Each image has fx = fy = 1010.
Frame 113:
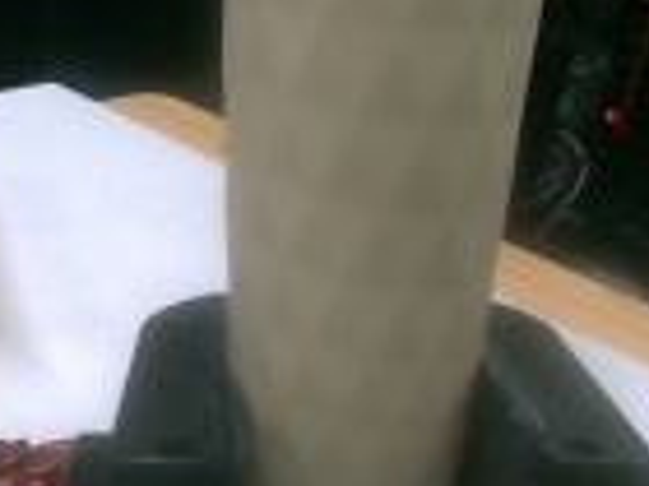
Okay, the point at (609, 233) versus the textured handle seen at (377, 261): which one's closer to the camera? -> the textured handle seen at (377, 261)
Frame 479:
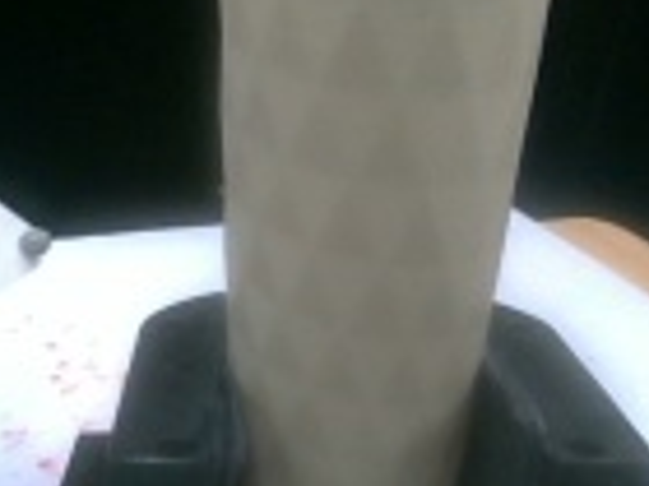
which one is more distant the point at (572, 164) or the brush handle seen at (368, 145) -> the point at (572, 164)
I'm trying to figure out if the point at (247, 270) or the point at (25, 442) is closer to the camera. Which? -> the point at (247, 270)
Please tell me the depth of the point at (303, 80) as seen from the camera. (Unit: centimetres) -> roughly 7.2 cm
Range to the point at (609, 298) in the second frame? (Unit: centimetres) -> roughly 51.7 cm
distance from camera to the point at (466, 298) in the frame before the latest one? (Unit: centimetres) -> roughly 8.2 cm
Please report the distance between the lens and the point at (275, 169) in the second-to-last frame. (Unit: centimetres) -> roughly 7.6 cm
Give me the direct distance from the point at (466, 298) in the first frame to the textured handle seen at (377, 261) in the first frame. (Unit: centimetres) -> roughly 0.9 cm
